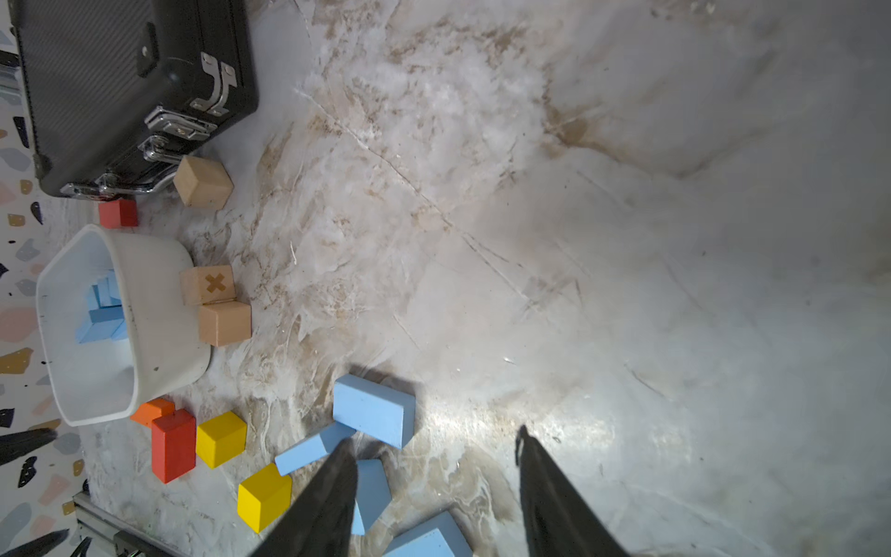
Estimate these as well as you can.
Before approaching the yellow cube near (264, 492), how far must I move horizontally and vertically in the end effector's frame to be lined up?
Move the gripper 14.7 cm left and 18.0 cm down.
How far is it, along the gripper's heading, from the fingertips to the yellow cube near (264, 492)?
9.5 cm along the approach axis.
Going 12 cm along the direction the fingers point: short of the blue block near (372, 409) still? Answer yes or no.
No.
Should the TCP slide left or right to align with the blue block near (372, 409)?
Looks like left.
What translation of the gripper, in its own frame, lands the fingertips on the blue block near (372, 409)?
Measured from the fingertips in the tool frame, the blue block near (372, 409) lies 4.5 cm left, 8.0 cm down and 8.7 cm forward.
